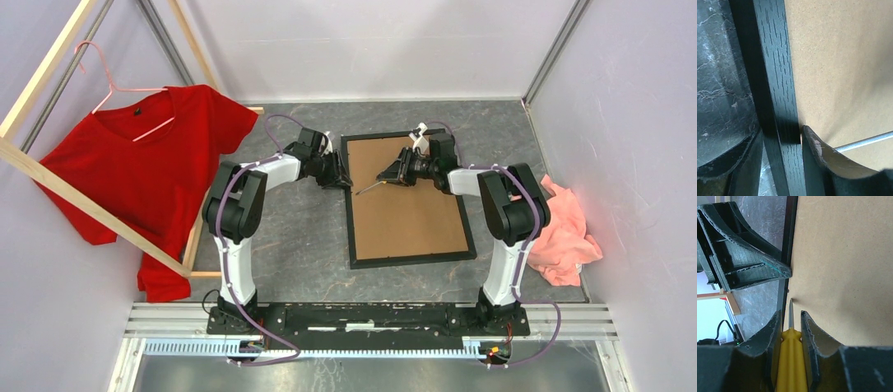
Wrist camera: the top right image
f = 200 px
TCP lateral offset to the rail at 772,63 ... left 0.5 centimeters
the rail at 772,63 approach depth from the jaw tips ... 1.2 centimeters
